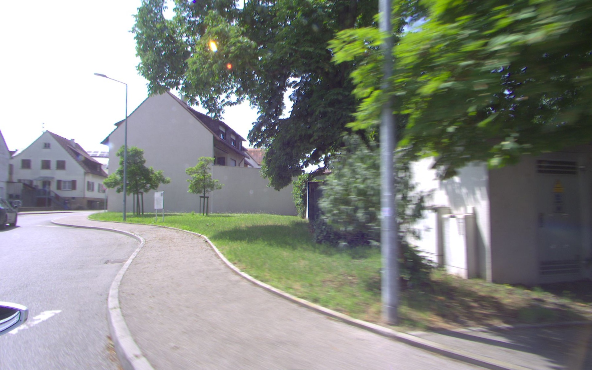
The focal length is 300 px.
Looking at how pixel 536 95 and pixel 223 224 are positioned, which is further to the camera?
pixel 223 224

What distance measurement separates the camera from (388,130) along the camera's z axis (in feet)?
10.7

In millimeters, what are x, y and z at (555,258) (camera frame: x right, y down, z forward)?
(4418, 1119, 5160)

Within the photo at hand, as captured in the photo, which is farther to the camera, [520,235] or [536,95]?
[520,235]

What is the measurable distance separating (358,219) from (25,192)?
4744cm

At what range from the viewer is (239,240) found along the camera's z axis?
899 cm

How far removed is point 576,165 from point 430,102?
4132 mm

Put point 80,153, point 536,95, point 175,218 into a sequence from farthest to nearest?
point 80,153 > point 175,218 > point 536,95

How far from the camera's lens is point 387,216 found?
11.2 feet

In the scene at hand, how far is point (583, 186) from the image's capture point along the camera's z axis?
5.39m

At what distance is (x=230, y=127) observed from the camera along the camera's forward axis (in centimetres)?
3123

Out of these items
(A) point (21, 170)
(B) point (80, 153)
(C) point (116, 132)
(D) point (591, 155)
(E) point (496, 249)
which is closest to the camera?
(E) point (496, 249)

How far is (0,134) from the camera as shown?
34.3m

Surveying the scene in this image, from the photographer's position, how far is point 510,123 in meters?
4.65

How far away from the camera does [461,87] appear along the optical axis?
243cm

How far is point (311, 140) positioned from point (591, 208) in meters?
6.76

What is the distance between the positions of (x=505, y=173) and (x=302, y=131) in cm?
640

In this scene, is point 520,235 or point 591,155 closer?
point 520,235

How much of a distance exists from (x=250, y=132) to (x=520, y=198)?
11.3 meters

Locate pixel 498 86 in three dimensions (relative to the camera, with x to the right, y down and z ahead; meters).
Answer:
(1.70, -0.84, 2.55)

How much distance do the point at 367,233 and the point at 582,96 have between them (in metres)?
2.97

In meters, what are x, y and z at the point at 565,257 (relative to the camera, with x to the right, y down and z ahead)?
(4.64, 1.11, 5.22)

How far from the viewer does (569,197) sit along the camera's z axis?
209 inches
